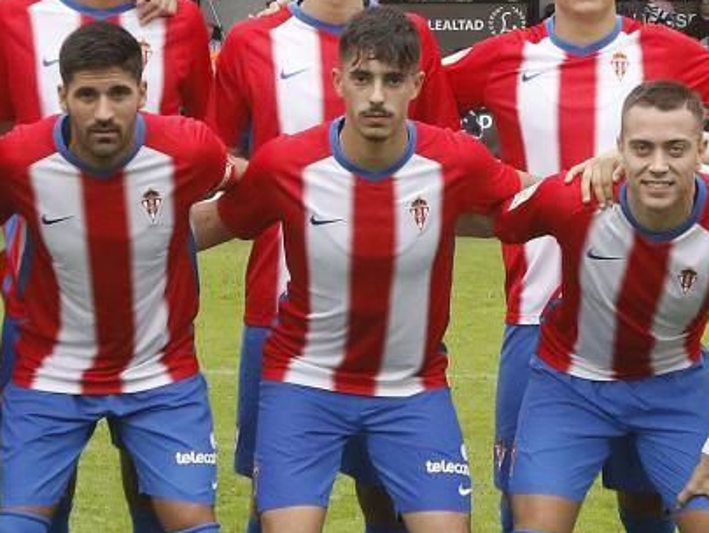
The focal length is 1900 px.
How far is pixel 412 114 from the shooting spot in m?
5.51

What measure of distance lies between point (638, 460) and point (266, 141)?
139 cm

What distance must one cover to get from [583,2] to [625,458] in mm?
1300

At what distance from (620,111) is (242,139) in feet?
3.64

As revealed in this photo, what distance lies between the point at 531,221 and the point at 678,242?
384 millimetres

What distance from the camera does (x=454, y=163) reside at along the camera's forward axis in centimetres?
501

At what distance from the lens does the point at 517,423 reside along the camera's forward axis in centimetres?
541

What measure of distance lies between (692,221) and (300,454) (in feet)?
3.89

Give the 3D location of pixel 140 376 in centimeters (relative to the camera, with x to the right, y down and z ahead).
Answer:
(-56, 29, 499)

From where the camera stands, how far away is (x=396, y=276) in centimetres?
501

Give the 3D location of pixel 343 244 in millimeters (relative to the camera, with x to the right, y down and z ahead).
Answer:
(-28, -57, 4979)

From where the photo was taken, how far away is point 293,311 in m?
5.09

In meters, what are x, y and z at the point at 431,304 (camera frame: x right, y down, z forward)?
(0.20, 0.10, 5.08)

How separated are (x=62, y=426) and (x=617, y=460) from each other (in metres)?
1.53

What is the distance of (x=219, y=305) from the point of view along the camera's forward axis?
46.6ft

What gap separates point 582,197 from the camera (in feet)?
16.4

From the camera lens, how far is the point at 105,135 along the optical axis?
4765mm

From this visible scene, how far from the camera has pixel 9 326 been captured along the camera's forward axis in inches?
209
